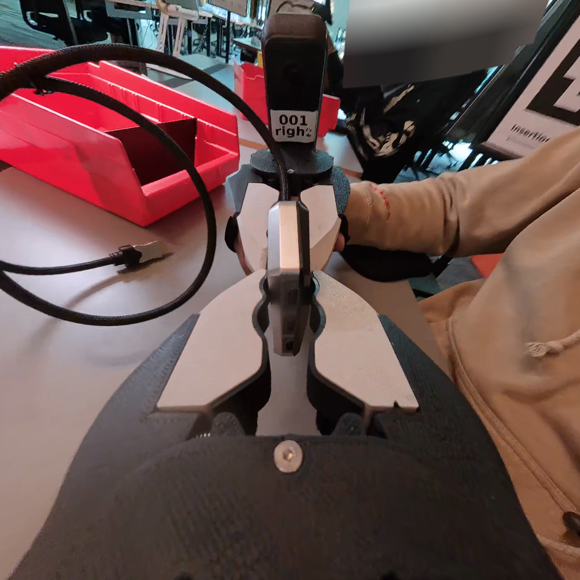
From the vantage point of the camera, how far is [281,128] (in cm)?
21.2

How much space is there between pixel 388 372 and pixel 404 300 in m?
0.29

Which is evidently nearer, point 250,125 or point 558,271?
point 558,271

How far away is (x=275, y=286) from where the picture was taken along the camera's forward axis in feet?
0.35

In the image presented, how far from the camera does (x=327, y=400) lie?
7.1cm

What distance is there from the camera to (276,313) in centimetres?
12.0

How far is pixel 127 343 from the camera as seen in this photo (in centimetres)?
20.4

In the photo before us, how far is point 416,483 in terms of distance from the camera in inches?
1.82

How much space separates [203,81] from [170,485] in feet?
0.56

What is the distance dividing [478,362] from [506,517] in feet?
0.87

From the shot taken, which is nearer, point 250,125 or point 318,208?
point 318,208

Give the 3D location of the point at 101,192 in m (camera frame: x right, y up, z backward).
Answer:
(-0.220, 0.113, -0.284)

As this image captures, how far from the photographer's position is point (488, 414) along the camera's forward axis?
22.8 centimetres

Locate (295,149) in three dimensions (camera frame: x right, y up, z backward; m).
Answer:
(0.005, 0.128, -0.221)

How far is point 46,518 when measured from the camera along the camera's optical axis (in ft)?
0.43

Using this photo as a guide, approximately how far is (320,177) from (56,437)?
0.849 ft

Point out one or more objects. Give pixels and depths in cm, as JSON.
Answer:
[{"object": "beige fabric sleeve", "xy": [439, 213], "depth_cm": 35.8}, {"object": "slim silver metal HDMI switch", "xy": [287, 314], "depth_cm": 11.9}, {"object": "wide grey desk", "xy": [62, 329], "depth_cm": 19.9}, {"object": "long red plastic bin", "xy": [175, 201], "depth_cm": 31.2}]

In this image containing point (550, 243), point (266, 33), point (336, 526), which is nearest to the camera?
point (336, 526)
